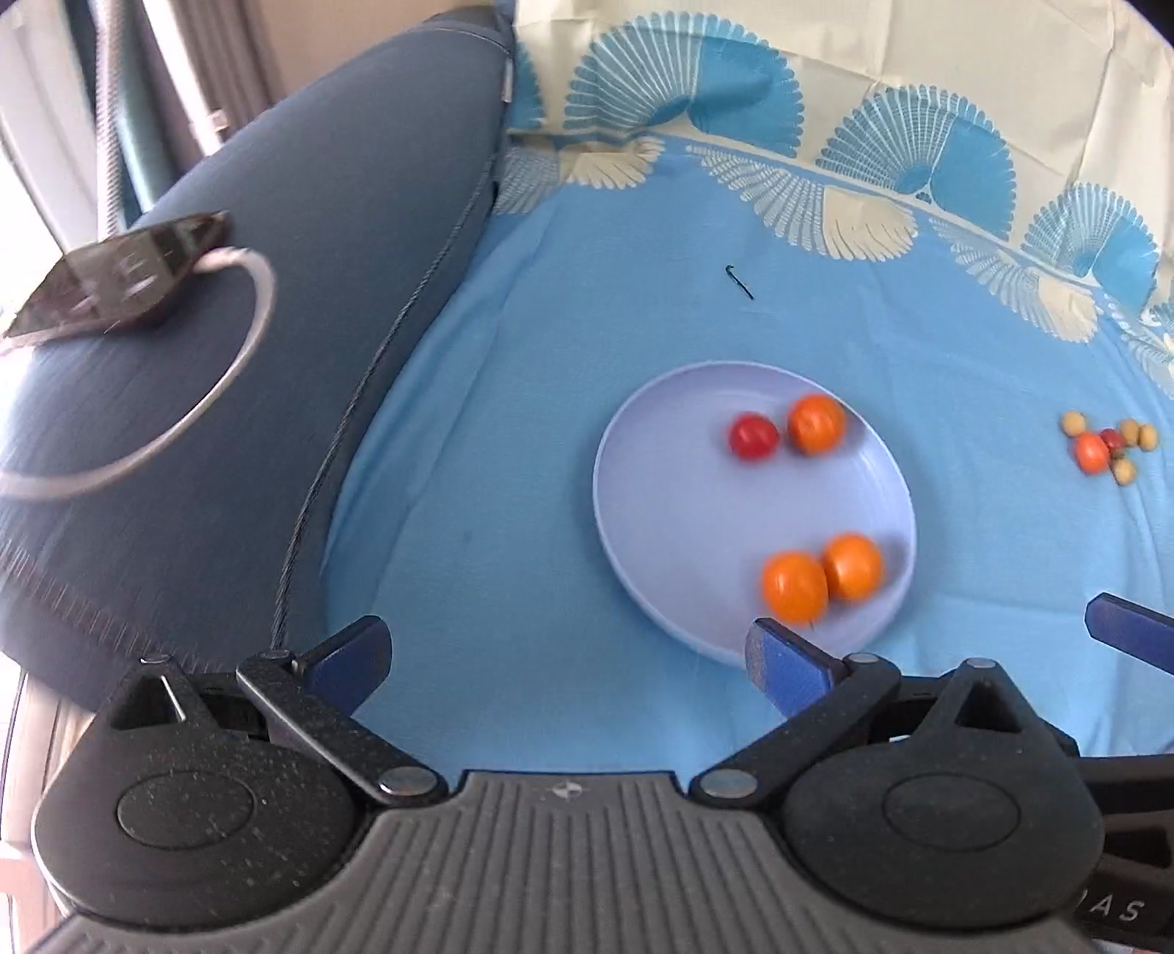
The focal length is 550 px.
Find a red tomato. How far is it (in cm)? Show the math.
Position in the image: (754, 437)
Edges: (732, 422), (773, 453)
Size in the image = √((773 − 732)² + (453 − 422)²) = 51 px
True size ≈ 3.1 cm
Distance from the camera = focal length × true size ÷ size in the image = 550 × 3.1 ÷ 51 = 33.4 cm
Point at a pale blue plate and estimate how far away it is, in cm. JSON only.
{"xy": [610, 470], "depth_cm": 30.1}
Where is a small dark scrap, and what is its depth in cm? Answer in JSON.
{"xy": [733, 277], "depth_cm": 40.9}
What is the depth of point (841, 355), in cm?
37.6
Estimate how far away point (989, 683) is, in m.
0.071
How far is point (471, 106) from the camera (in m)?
0.393
